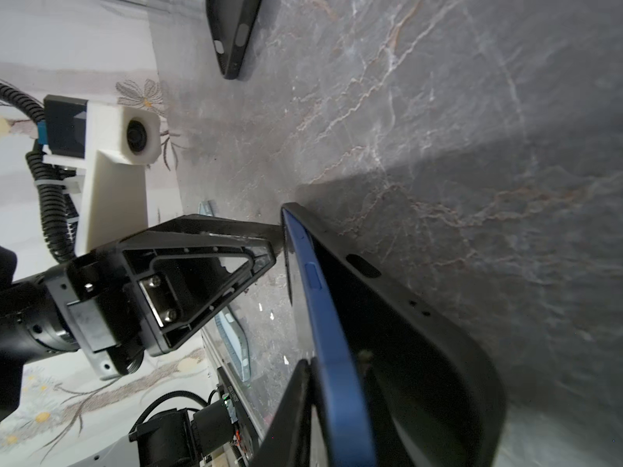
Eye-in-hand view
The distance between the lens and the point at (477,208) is 8.2 cm.
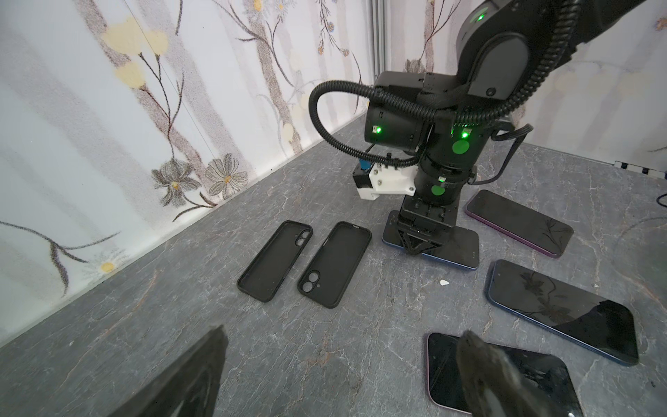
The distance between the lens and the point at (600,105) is 49.6 cm.
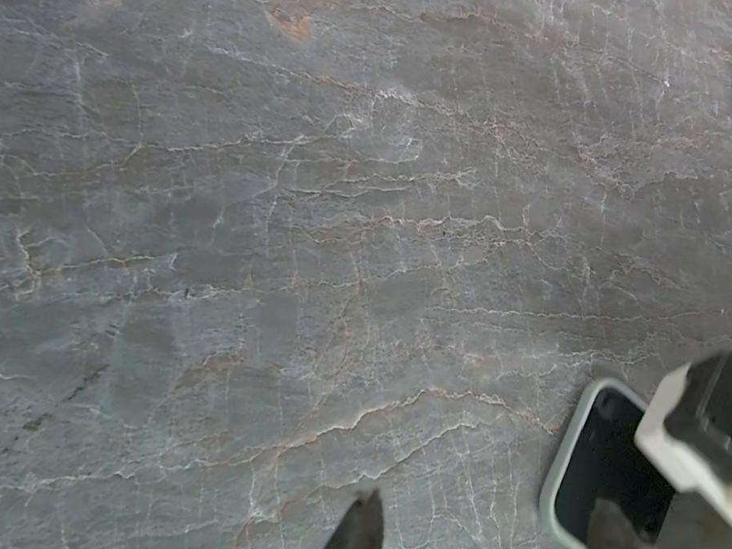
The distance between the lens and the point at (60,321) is 22.5 cm.
